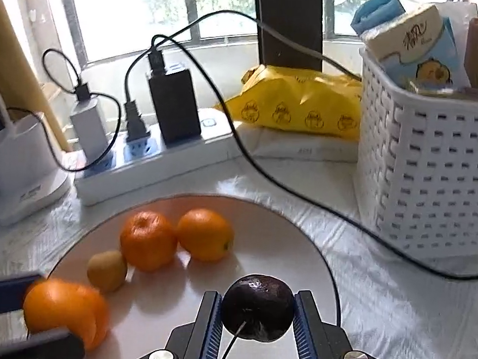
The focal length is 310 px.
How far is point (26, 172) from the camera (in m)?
0.27
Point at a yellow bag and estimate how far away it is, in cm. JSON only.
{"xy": [301, 103], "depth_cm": 24.8}
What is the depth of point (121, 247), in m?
0.19
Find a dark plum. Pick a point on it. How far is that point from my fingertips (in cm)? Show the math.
Where the fingertips would meet: pixel (258, 303), depth ≈ 12.9 cm
Dark plum: pixel (257, 307), depth ≈ 10.9 cm
Ahead = object depth − fingertip depth = 10.9 − 12.9 = -2.0 cm
Right of the fingertips ≈ -0.1 cm
Down from the fingertips ≈ -0.4 cm
Total distance = √(ahead² + right² + down²) = √((-2.0)² + (-0.1)² + (-0.4)²) = 2.0 cm
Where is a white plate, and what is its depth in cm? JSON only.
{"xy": [287, 231], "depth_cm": 18.7}
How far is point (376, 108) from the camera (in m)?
0.16
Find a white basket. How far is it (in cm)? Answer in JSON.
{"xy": [438, 170], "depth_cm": 14.1}
